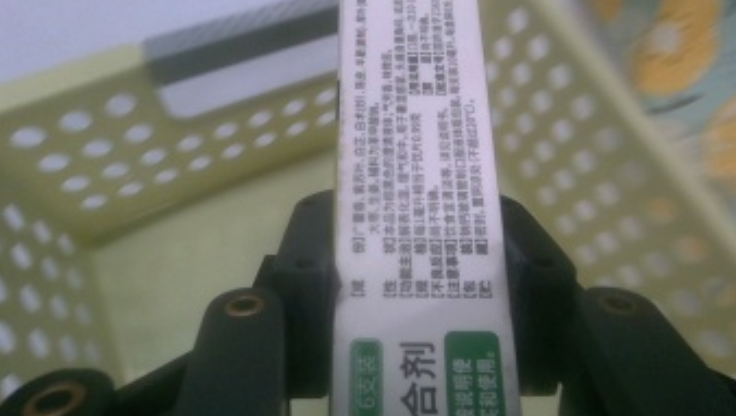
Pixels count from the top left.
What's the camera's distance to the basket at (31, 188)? roughly 16.5 cm
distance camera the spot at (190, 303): roughly 20.6 cm
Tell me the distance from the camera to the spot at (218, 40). roughly 15.5 cm
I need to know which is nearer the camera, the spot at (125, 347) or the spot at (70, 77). the spot at (70, 77)
